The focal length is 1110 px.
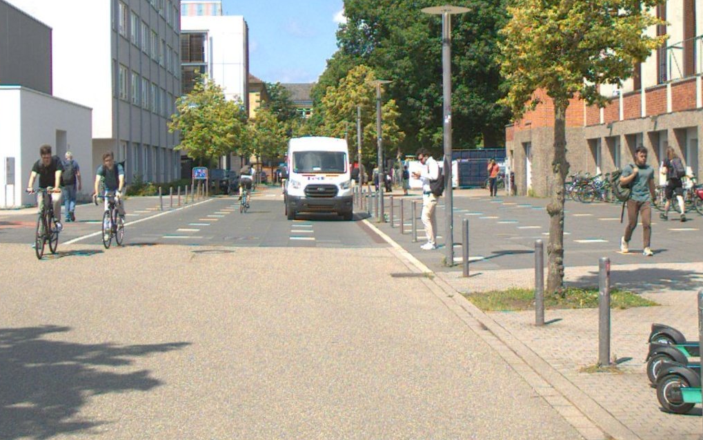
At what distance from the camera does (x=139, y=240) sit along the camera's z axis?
22174 mm

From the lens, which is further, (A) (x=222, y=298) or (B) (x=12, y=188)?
(B) (x=12, y=188)

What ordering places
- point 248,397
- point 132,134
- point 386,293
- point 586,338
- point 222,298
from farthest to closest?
point 132,134 → point 386,293 → point 222,298 → point 586,338 → point 248,397

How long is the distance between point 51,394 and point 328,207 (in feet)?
84.6

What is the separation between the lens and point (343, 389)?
7780mm

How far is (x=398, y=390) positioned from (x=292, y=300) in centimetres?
512

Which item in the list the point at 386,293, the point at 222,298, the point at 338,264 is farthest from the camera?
the point at 338,264

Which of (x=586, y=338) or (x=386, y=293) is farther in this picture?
(x=386, y=293)

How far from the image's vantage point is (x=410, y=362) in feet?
28.9

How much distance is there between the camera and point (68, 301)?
484 inches

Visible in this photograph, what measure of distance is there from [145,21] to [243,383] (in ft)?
229

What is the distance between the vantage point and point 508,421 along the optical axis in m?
6.87

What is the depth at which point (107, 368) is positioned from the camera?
27.0ft

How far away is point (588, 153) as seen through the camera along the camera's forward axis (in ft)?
168

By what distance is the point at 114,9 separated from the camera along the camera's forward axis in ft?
205

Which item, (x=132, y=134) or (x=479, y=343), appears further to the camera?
(x=132, y=134)

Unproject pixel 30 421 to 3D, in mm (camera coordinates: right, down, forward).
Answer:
(-1940, 1153, 6699)

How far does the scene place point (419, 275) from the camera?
51.7ft

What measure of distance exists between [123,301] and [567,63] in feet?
18.3

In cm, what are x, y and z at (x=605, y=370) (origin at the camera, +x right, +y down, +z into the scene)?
(187, 105, 837)

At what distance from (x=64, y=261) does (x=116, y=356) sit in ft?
29.6

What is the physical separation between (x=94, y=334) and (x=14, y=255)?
892cm

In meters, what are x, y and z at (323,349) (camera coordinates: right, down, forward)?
(-0.23, 1.02, 9.29)
